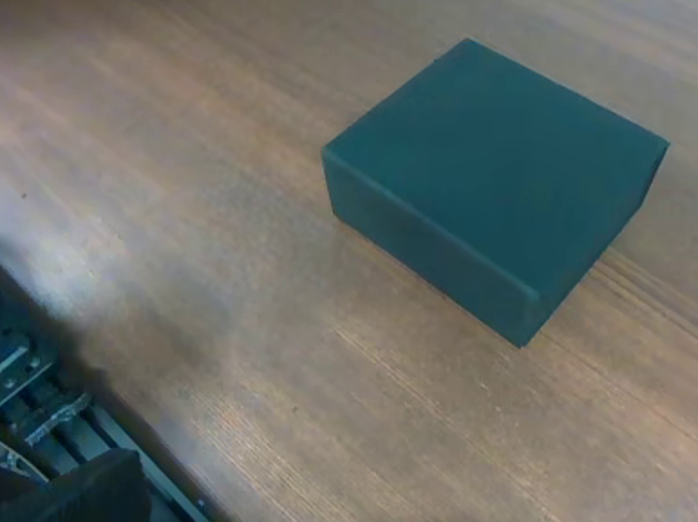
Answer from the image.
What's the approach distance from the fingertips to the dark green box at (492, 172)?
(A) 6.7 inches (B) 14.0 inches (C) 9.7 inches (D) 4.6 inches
B
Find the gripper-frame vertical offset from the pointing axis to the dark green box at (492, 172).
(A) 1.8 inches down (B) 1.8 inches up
A
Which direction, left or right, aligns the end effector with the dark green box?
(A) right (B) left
A
